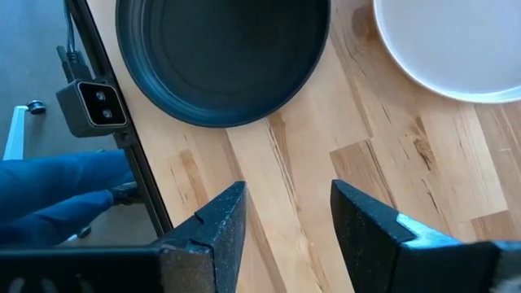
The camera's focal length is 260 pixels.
Is a rightward move of the black plate at <221, 55> required to bring it in line with the stationary gripper? True or false? -> true
How should the beige plate at <453, 39> be displaced, using the camera's left/right, up/down and forward/back directions, so that it sits where the black plate at <221, 55> is? Report lengths in inches. -> 8.1 inches to the left, 0.2 inches down, 1.2 inches forward
